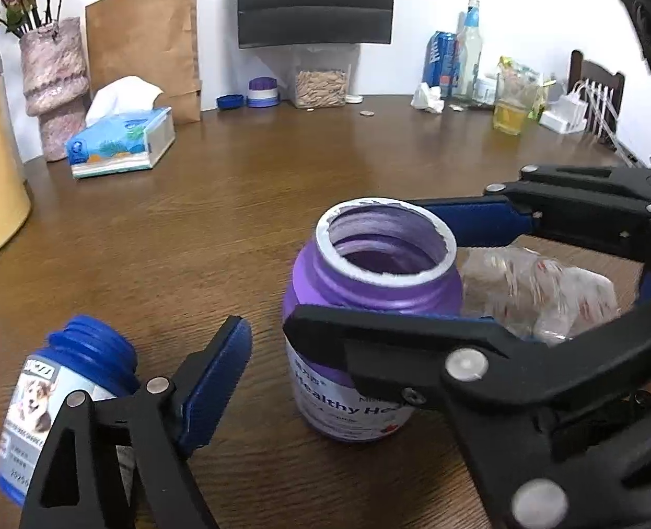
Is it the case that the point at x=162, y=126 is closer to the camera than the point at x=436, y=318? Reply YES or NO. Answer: NO
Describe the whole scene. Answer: An open purple jar stands on a dark brown wooden table between black gripper jaws with blue pads, with a blue and white bottle at the left and a crumpled clear plastic item behind the jar. Farther back are a tissue box, a brown paper bag, a textured pinkish vase, a clear container of small tan pieces, a blue can and a glass of yellowish liquid. The wall behind the table is white, and a dark chair back is visible at the right.
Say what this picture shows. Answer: A black gripper with blue pads is around an open purple jar on a brown wooden table, with a blue and white bottle nearby.
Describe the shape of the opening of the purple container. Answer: The opening is round.
